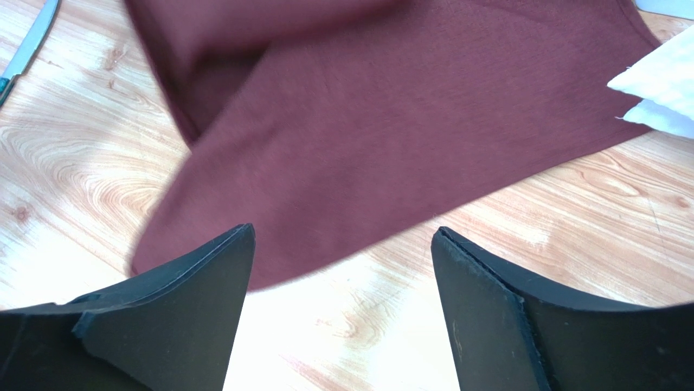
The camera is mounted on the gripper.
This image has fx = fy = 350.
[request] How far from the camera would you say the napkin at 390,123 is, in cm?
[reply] 30.7 cm
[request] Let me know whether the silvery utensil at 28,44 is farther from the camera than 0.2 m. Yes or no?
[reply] yes
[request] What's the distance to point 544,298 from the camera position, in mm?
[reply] 73 mm
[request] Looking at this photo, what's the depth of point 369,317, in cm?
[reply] 26.4 cm
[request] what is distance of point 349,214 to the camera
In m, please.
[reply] 0.287 m
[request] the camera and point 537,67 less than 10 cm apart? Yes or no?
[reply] no
